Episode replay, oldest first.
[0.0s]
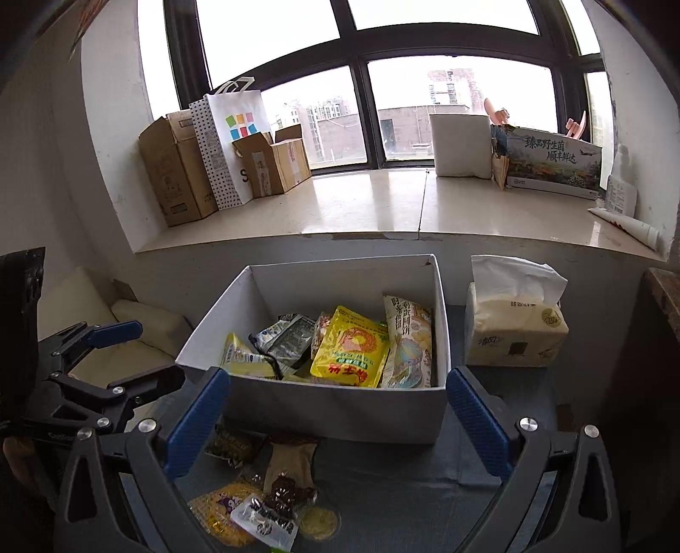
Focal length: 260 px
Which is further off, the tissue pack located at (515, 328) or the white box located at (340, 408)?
The tissue pack
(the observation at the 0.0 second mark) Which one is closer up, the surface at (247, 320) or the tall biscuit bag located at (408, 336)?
The tall biscuit bag located at (408, 336)
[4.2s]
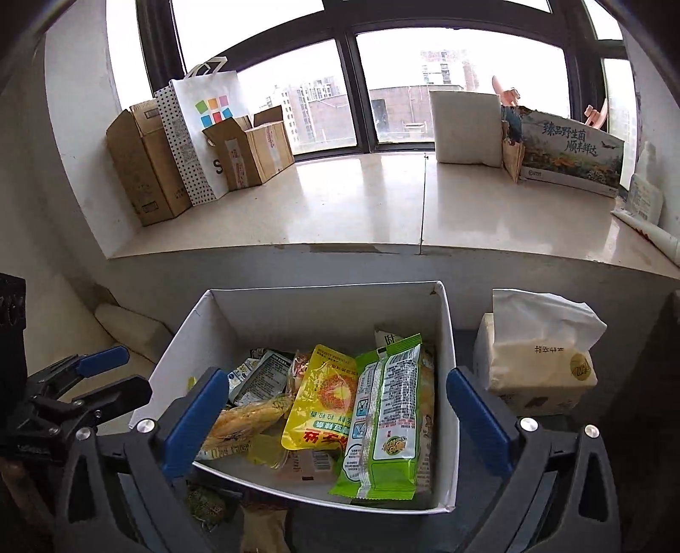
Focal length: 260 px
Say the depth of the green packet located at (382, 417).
20 cm
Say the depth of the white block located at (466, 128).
44 cm
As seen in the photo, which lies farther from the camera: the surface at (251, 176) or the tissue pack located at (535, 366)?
The surface at (251, 176)
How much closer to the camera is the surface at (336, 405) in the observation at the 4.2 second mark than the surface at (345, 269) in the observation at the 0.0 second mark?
13 cm
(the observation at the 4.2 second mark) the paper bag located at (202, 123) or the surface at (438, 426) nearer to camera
The surface at (438, 426)
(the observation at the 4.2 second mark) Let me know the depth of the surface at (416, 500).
18 cm
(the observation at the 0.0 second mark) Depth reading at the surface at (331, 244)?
44 cm
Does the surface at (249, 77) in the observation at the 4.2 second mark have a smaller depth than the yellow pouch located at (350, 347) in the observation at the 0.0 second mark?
No
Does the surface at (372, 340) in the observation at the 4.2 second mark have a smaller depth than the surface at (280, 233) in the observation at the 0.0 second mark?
Yes
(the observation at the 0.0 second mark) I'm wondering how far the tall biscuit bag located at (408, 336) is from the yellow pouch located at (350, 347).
7 cm
